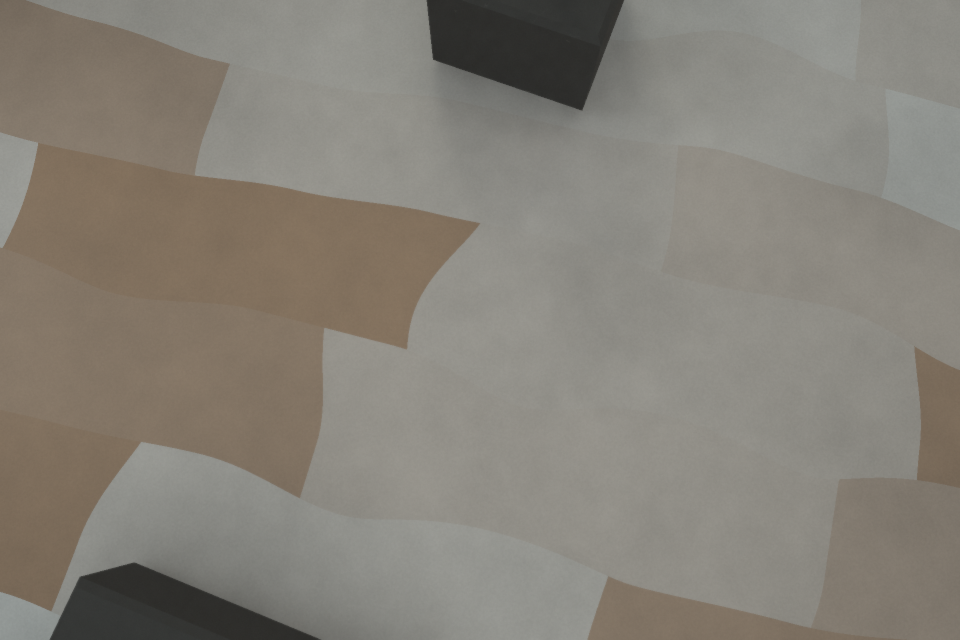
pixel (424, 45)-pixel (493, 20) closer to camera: pixel (493, 20)
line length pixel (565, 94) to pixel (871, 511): 170 mm
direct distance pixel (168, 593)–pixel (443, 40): 194 mm
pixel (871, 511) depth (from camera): 215 mm
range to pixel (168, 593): 193 mm
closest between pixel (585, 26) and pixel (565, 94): pixel (585, 26)
